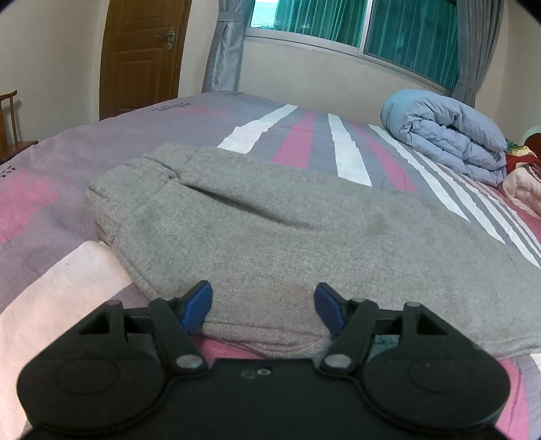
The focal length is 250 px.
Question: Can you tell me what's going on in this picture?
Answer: A black gripper with blue-tipped fingers is over a bed with a striped cover, where a large piece of grey fabric is spread out in front of a bundled light blue quilt, with a door and a window behind.

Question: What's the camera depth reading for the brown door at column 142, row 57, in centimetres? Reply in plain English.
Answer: The distance between the lens and the brown door at column 142, row 57 is 129.0 centimetres.

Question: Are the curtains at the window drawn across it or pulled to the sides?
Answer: pulled to the sides

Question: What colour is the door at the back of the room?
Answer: The door is brown.

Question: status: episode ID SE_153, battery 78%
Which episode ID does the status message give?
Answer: SE_153

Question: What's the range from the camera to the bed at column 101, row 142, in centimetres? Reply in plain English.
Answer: The bed at column 101, row 142 sits 32.7 centimetres from the camera.

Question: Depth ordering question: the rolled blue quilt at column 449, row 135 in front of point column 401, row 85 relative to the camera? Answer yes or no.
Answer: yes

